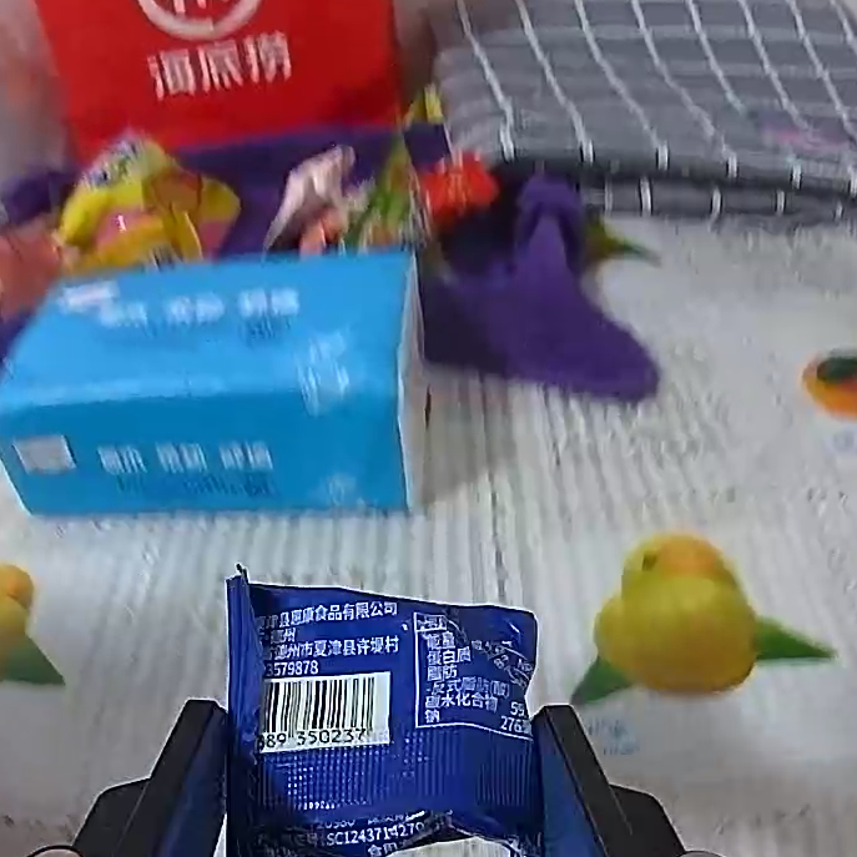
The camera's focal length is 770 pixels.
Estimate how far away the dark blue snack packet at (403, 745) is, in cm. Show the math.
Real size ≈ 4.4 cm
Edges: (234, 744), (533, 746)
Apparent size = √((533 - 234)² + (746 - 744)²) = 299 px
Distance = focal length × real size / apparent size = 770 × 4.4 / 299 = 11.3 cm
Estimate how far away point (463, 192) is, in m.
0.359
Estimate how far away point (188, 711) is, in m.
0.106
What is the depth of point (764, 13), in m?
0.429
